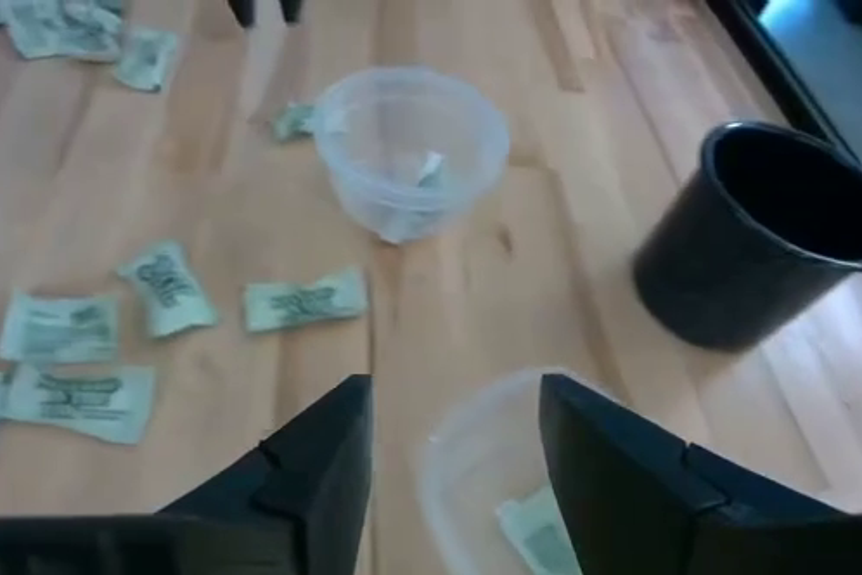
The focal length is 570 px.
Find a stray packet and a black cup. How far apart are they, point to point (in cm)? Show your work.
Stray packet: at (160, 274), depth ≈ 28.0 cm
Black cup: at (824, 217), depth ≈ 30.2 cm
Gap in the image plane ≈ 35.0 cm
Depth gap = 30.2 - 28.0 = 2.2 cm
Total distance = √(gap in the image plane² + depth gap²) = √(35.0² + 2.2²) = 35.1 cm
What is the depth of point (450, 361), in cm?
28.7
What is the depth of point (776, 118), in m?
0.478
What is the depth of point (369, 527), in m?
0.233
